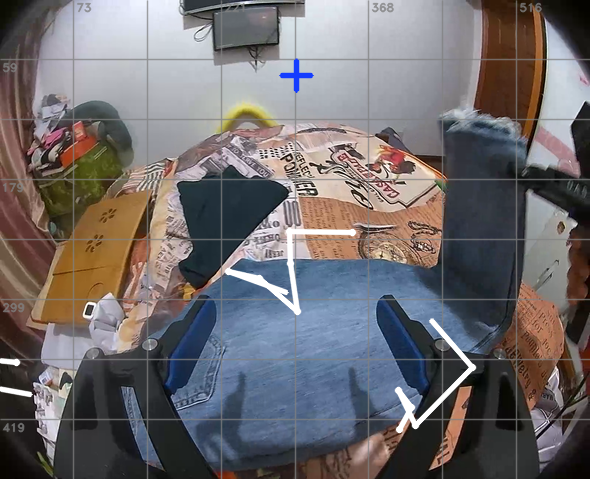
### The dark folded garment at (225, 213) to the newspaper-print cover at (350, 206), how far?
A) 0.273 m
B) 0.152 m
A

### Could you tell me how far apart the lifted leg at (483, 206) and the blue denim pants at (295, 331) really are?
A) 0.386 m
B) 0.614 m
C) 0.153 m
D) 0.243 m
D

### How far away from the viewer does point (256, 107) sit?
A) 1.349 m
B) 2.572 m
A

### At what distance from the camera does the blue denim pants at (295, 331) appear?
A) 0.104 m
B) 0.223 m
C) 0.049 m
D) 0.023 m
B

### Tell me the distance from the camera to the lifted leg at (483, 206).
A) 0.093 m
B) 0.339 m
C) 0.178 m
C

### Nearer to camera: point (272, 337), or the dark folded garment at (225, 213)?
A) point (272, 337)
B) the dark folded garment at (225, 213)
A

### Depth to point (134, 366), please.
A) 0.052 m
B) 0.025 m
A

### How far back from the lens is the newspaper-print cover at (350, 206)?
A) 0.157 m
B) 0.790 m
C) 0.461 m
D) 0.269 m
C

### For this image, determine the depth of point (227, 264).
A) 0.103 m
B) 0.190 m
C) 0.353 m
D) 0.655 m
C

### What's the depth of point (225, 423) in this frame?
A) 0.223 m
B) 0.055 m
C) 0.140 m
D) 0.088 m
C

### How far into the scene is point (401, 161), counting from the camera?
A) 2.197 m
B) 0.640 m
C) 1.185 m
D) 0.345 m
B

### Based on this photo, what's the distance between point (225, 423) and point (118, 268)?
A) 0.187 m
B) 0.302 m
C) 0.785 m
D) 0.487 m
D

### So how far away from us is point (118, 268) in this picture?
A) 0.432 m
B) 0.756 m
A

